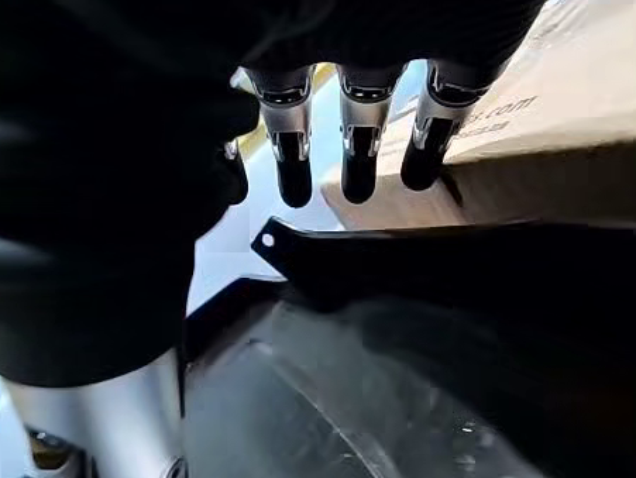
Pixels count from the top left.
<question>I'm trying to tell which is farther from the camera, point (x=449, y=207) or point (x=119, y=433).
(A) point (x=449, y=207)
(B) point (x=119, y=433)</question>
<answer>A</answer>
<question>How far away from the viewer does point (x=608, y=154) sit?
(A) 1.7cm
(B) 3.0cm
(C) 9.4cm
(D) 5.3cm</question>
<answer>C</answer>
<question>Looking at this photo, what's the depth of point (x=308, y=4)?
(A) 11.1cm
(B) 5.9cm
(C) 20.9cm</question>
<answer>B</answer>
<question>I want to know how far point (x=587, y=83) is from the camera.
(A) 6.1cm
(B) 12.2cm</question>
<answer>B</answer>
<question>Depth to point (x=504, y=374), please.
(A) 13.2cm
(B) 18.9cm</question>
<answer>A</answer>
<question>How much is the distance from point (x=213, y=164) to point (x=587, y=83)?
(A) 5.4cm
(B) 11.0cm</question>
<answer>B</answer>
